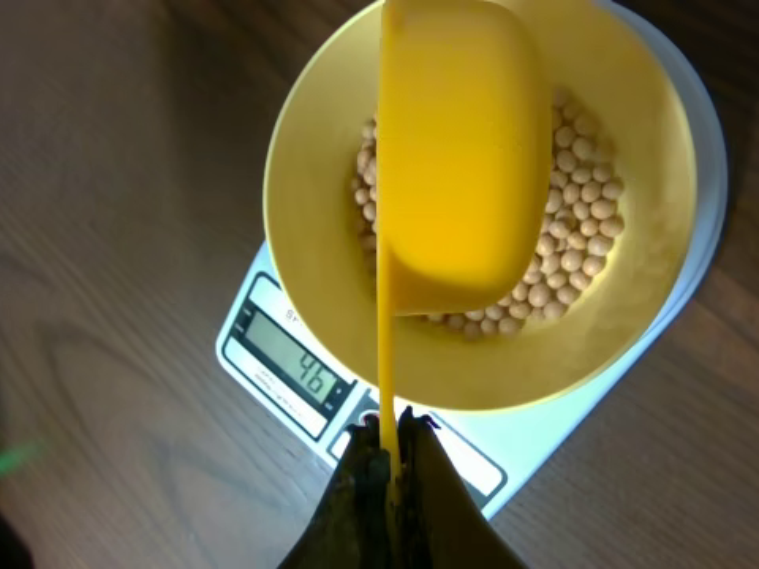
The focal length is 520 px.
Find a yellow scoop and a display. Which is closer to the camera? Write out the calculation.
Yellow scoop: pixel (465, 100), depth ≈ 7.7 cm
Display: pixel (299, 364), depth ≈ 24.4 cm
Comparison: 7.7 < 24.4
Answer: yellow scoop
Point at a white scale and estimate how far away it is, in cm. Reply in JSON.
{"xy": [317, 397], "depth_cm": 24.2}
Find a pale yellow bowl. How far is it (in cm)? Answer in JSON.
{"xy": [497, 372], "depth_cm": 15.7}
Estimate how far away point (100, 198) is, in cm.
30.2
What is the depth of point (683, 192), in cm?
11.9
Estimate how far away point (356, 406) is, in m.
0.23
